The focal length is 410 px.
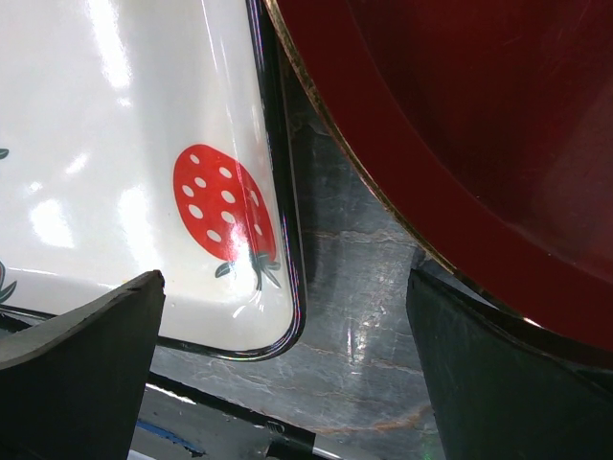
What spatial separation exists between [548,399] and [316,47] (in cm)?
8.6

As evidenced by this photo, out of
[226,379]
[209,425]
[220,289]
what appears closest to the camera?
[220,289]

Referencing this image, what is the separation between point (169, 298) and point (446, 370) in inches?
5.23

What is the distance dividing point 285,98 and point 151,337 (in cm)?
8.7

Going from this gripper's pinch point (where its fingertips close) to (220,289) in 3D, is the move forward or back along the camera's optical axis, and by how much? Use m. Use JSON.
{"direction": "forward", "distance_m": 0.033}

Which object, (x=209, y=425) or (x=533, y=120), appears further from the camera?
(x=209, y=425)

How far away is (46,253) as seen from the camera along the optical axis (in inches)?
8.03

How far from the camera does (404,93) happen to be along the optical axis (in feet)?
0.371

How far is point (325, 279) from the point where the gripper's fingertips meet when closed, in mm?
22

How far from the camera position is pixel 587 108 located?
104 millimetres

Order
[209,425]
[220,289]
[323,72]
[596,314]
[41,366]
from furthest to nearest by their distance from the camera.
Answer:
[209,425] > [220,289] > [596,314] > [323,72] > [41,366]

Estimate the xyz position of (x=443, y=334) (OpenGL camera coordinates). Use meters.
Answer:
(0.037, -0.029, -0.115)

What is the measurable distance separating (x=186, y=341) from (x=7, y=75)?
12.9cm

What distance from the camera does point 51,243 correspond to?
0.198 meters

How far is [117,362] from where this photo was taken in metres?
0.105

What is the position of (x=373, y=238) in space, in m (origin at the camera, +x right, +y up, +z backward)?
(0.023, -0.003, -0.147)

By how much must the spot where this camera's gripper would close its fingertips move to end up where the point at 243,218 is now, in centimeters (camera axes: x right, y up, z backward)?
(-1.6, 2.2, -0.5)

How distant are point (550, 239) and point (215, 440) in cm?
25.1

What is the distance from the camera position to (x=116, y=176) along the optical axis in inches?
6.28

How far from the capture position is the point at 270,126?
0.380 feet

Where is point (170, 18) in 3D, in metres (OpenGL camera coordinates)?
(-0.039, 0.060, -0.116)

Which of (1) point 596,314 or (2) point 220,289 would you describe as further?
(2) point 220,289

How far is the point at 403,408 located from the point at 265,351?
7.9cm

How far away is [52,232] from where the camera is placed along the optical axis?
0.631 feet

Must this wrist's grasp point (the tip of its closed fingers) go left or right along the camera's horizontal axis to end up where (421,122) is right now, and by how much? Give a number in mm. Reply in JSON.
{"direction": "right", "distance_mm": 40}

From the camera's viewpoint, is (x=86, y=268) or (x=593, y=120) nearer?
(x=593, y=120)

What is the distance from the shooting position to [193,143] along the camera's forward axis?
140mm
